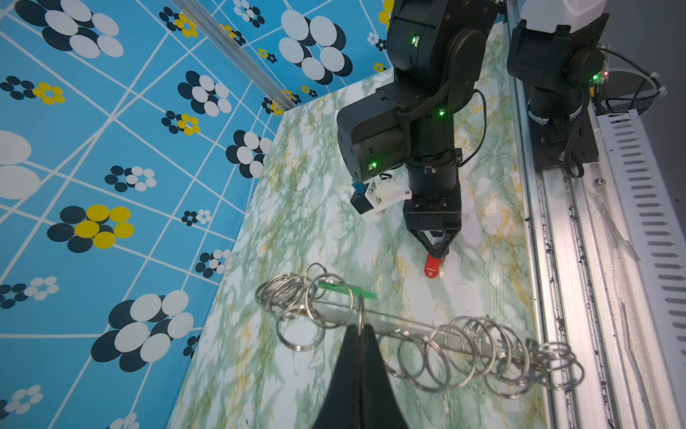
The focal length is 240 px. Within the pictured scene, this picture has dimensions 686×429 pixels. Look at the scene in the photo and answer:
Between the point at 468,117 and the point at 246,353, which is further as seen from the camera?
the point at 246,353

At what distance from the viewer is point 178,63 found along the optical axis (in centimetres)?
64.0

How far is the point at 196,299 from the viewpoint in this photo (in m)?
0.641

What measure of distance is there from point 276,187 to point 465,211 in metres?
0.527

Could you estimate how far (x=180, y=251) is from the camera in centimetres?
61.8

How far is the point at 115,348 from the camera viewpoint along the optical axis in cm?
51.1

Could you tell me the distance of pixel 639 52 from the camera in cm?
34.6

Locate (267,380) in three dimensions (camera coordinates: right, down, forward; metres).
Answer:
(-0.170, 0.319, 0.451)

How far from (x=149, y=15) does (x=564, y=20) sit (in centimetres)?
84.7

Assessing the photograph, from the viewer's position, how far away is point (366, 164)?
223 millimetres

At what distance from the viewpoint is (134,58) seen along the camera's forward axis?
1.853 ft

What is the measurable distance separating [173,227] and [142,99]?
0.970 ft

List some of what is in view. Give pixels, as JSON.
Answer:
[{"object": "keyring", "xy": [478, 336]}, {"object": "green key", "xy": [343, 290]}]

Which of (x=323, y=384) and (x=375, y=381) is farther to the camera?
(x=323, y=384)

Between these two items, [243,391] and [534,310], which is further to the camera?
[243,391]

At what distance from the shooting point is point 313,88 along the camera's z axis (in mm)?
852

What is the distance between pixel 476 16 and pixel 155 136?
2.349 feet

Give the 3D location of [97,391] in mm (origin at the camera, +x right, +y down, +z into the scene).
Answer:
(-528, 364, 487)
